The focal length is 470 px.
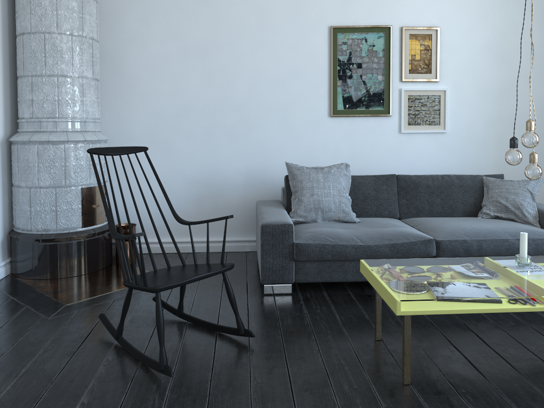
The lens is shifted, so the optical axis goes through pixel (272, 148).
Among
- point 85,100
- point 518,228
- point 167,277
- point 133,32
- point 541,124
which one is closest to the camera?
point 167,277

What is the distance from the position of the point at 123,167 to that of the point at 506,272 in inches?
372

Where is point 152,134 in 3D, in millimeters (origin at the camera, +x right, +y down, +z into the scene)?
(-1063, -125, 4149)

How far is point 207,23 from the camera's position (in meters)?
4.14

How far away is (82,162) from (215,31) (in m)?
1.59

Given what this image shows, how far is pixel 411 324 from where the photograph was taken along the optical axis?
264 centimetres

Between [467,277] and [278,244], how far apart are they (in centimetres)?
844

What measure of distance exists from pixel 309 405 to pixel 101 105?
3.12 metres

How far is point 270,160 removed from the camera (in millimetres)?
4225

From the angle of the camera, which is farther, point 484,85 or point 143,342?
point 484,85

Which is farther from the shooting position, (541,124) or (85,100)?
(541,124)

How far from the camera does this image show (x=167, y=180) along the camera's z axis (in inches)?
164

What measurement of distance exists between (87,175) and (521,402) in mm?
3072

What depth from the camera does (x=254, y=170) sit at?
4.22 m

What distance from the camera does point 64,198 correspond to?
348 centimetres

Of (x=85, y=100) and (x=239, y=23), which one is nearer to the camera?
(x=85, y=100)

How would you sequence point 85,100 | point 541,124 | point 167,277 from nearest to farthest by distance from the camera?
point 167,277 < point 85,100 < point 541,124

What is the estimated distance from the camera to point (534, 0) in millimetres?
4321

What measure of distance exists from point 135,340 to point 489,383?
1.71 meters

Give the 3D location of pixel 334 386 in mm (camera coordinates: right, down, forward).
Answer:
(270, 1022, 2007)

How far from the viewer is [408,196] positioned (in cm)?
390

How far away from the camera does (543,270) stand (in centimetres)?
950

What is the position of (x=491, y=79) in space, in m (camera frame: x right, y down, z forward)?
(2.03, -0.64, 4.32)
